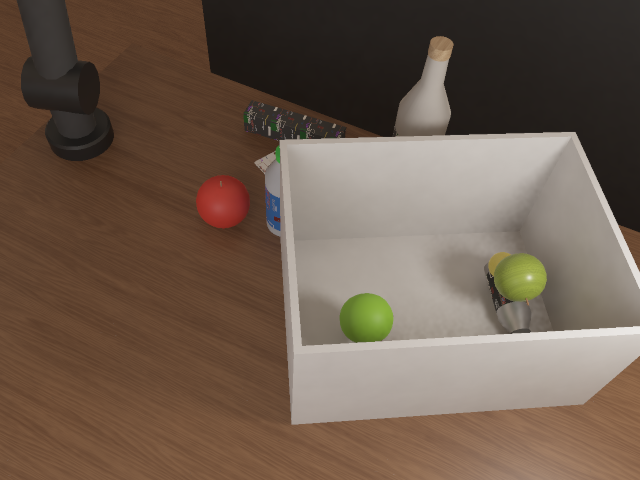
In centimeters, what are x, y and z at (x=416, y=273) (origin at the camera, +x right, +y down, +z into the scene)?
(14.9, 5.2, 93.0)

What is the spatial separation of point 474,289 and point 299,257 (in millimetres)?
272

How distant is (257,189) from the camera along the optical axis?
1.014 metres

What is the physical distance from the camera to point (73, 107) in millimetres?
940

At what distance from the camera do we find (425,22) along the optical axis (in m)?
1.195

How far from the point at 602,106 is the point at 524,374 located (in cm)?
68.2

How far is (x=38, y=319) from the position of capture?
85.7 centimetres

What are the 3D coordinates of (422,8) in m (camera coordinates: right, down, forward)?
(0.200, -0.452, 1.175)

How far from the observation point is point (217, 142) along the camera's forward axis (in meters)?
1.072

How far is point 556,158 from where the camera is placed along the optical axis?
0.844 m

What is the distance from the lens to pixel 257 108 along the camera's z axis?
1064mm

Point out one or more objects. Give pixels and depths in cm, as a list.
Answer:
- box [287,124]: 104.5 cm

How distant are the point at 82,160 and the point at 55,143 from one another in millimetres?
49

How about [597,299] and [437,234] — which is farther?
[437,234]

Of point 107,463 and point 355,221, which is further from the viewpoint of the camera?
point 355,221

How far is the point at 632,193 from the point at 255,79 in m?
0.918

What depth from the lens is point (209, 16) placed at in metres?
1.439

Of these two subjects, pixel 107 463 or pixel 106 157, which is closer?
pixel 107 463
